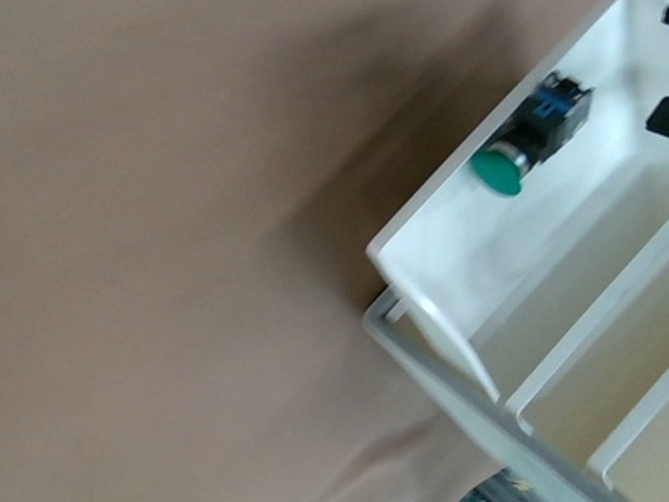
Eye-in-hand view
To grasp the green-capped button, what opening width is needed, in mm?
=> about 35 mm
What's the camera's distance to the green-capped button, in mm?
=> about 383 mm
